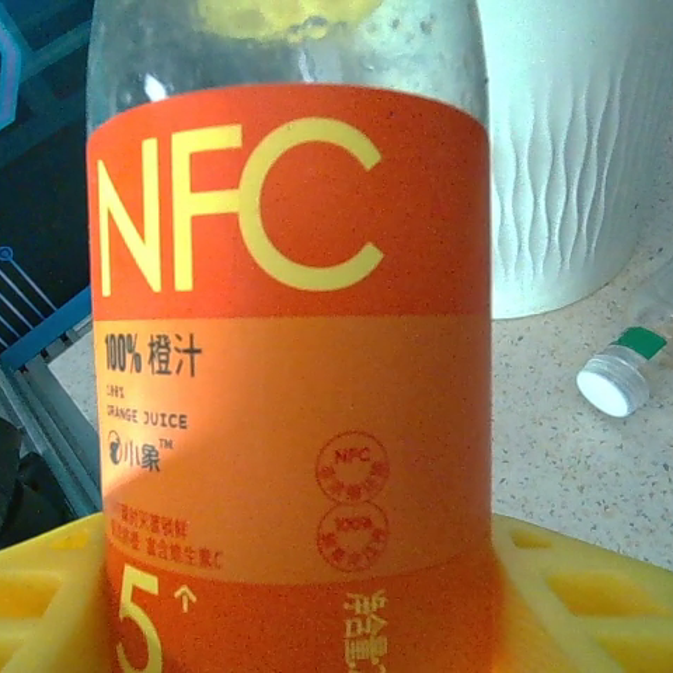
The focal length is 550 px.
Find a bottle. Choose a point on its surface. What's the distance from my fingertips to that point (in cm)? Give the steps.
Where the fingertips would meet: at (303, 546), depth ≈ 9.3 cm
Bottle: at (288, 153), depth ≈ 5.5 cm
Forward = object depth - fingertip depth = 5.5 - 9.3 = -3.8 cm
Right of the fingertips ≈ -0.2 cm
Down from the fingertips ≈ -5.3 cm
Distance = √(forward² + right² + down²) = √((-3.8)² + (-0.2)² + (-5.3)²) = 6.5 cm
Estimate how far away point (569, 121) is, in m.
0.30
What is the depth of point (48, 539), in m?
0.08
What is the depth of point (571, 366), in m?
0.40
